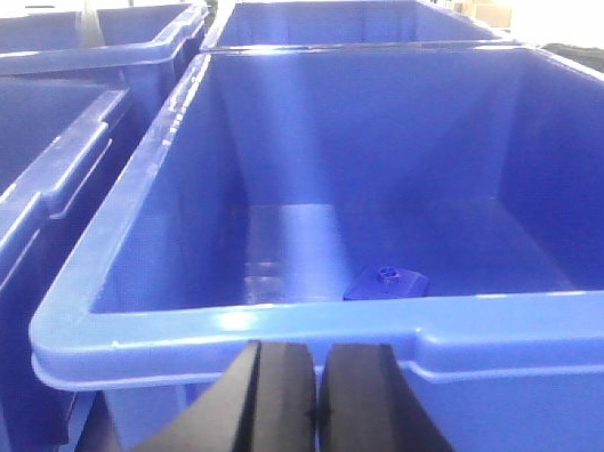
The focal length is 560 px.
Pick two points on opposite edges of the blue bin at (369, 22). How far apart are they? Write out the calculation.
Actual size ≈ 34.7 cm
Edges: (213, 27), (473, 19)
Size in the image = √((473 − 213)² + (27 − 19)²) = 260 px
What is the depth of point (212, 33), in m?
0.66
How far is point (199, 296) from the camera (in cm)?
38.0
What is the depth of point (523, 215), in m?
0.58
